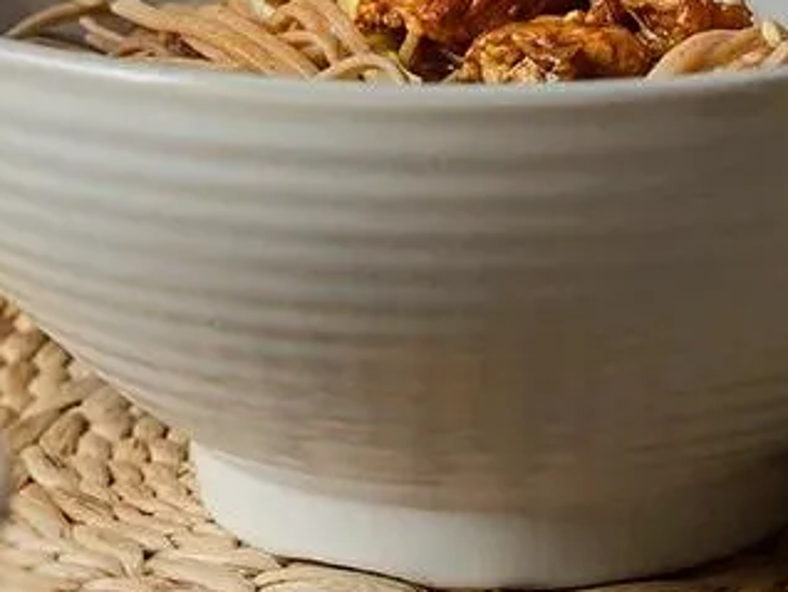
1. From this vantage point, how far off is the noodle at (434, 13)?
727 mm
